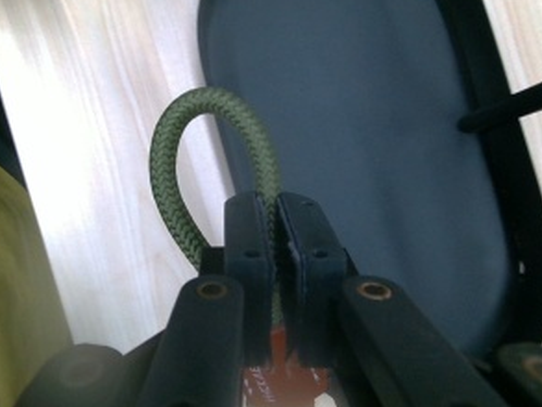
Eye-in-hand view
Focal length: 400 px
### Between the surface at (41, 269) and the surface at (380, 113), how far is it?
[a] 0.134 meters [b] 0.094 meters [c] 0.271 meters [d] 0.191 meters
c

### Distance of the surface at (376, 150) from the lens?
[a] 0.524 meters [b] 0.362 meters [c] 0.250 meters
c

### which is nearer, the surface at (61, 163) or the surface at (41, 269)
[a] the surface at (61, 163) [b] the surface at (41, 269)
a

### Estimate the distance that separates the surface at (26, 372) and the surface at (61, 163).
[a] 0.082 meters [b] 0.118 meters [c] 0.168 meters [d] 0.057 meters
c

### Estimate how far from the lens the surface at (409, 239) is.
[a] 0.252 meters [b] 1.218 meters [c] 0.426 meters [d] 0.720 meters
a

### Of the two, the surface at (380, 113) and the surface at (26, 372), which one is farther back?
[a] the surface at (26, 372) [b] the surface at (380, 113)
a

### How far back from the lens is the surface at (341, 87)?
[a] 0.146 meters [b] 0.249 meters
b

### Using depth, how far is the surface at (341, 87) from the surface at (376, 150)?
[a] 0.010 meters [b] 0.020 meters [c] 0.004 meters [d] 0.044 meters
d

